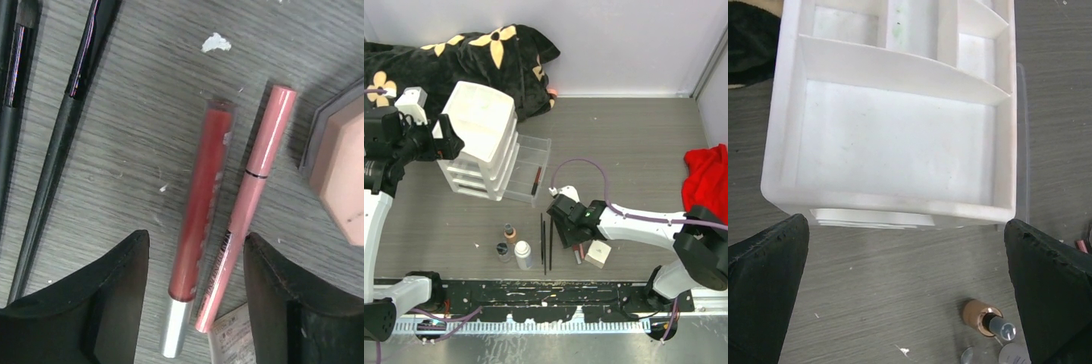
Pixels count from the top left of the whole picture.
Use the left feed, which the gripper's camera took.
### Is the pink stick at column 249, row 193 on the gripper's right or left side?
right

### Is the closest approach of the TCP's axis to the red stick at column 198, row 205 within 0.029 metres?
Yes.

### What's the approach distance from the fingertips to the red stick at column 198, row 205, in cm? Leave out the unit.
0.9

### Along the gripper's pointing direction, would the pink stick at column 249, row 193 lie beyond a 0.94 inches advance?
No.

